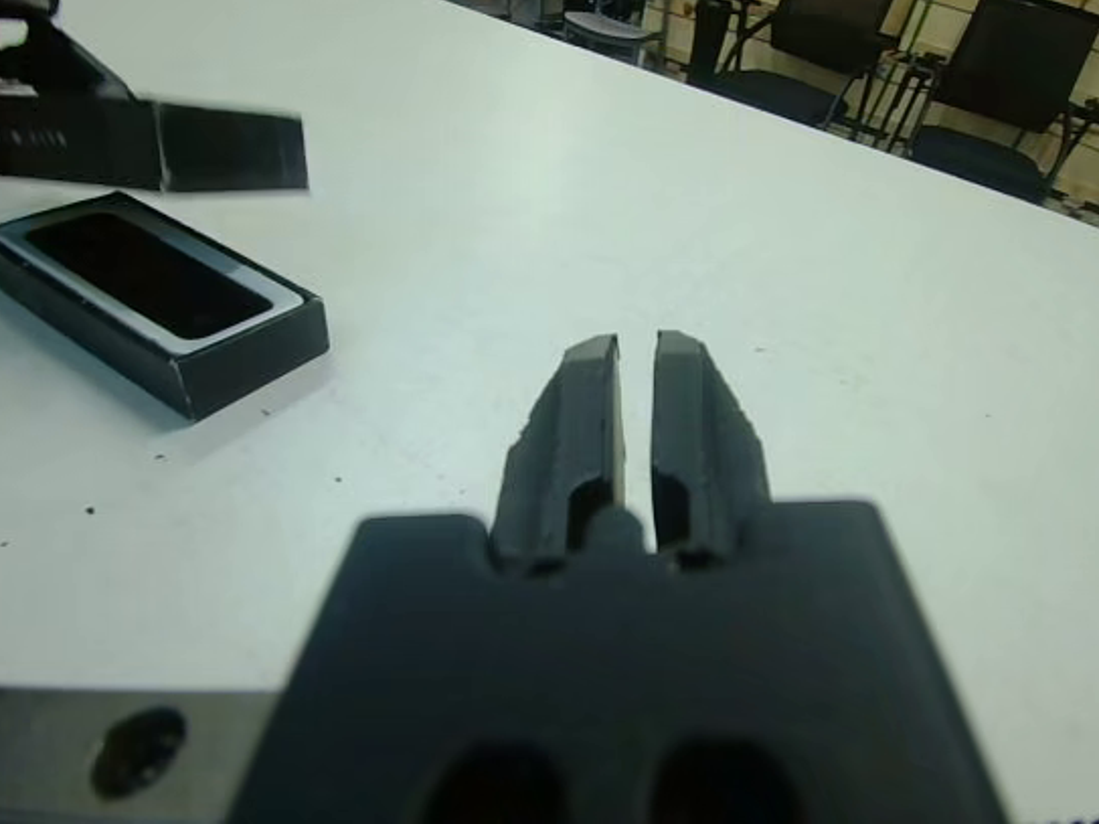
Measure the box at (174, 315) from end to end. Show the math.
Real size ≈ 10.6 cm
Opposite edges: (6, 224), (284, 374)
Size in the image = √((284 − 6)² + (374 − 224)²) = 316 px
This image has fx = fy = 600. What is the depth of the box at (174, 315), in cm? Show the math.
Depth = focal length × real size / size in the image = 600 × 10.6 / 316 = 20.1 cm
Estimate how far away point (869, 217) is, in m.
0.425
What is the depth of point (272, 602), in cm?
13.9
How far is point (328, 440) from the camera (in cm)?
17.9
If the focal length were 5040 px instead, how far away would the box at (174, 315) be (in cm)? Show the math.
Depth = focal length × real size / size in the image = 5040 × 10.6 / 316 = 169.1 cm
